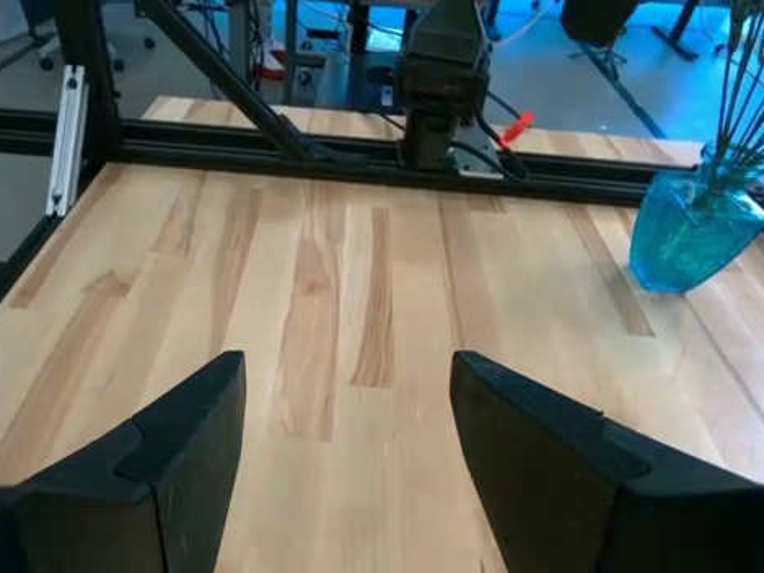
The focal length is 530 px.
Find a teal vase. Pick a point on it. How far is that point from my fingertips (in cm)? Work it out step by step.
Where the fingertips would meet: pixel (362, 377), depth ≈ 10.9 cm
Teal vase: pixel (699, 218), depth ≈ 42.2 cm
Ahead = object depth − fingertip depth = 42.2 − 10.9 = 31.3 cm
Right of the fingertips ≈ 30.3 cm
Down from the fingertips ≈ -7.3 cm
Total distance = √(ahead² + right² + down²) = √(31.3² + 30.3² + (-7.3)²) = 44.2 cm
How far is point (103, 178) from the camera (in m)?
0.571
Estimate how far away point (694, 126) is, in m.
2.754
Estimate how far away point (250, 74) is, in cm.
158.2
